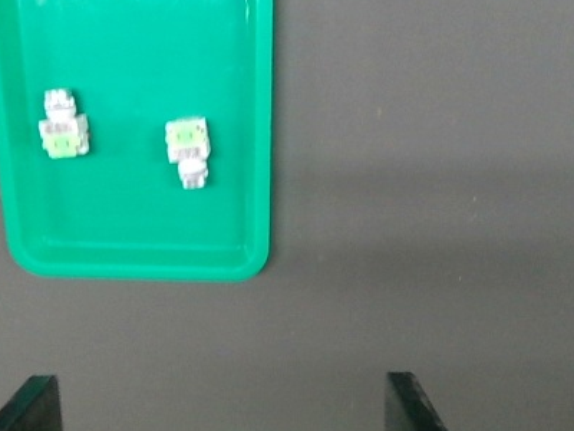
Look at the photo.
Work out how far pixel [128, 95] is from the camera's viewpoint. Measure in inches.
about 20.9 inches
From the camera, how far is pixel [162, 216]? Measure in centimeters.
about 56.9 centimeters
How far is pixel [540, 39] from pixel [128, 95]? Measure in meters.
about 0.390 meters
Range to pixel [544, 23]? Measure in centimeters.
about 51.2 centimeters
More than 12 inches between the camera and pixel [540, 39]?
yep
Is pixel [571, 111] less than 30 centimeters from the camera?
nope
